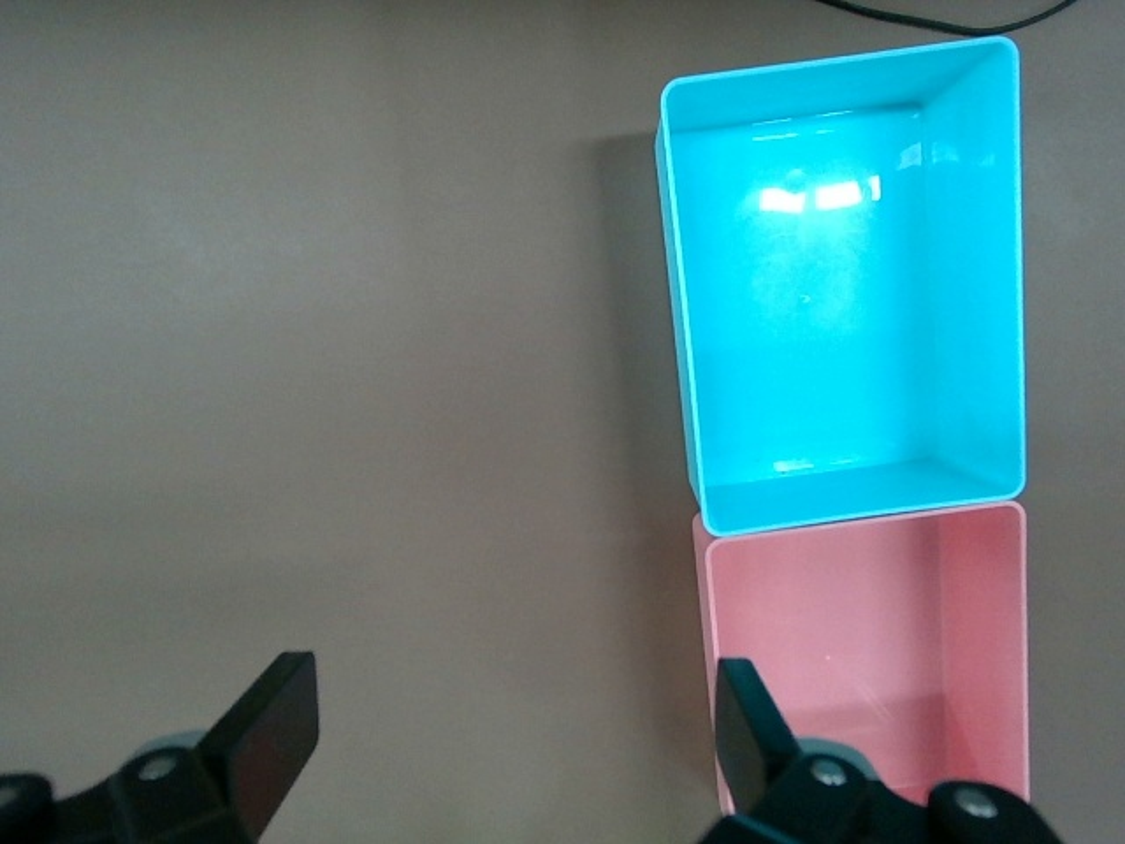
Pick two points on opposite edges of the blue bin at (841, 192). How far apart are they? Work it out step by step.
True size ≈ 32.5 cm
Edges: (831, 58), (879, 515)
Size in the image = √((879 - 831)² + (515 - 58)²) = 460 px
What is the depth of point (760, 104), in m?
0.51
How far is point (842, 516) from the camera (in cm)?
50.4
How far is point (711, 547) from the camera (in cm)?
50.8
